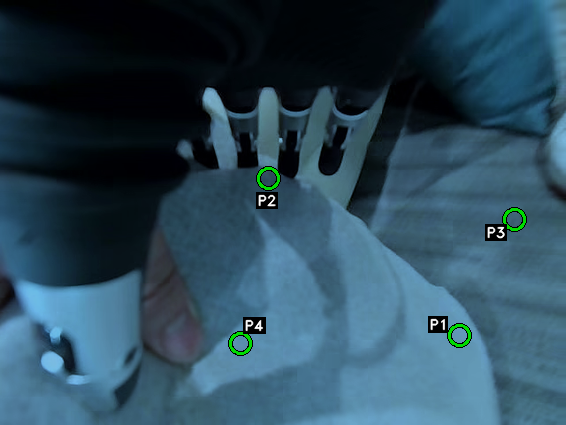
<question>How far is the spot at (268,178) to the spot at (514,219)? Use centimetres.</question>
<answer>40.7</answer>
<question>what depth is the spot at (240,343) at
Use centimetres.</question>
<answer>11.9</answer>
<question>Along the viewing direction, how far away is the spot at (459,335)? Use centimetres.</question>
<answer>16.9</answer>
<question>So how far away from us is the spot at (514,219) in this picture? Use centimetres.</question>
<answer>38.4</answer>
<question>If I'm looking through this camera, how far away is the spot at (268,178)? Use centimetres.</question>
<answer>15.5</answer>
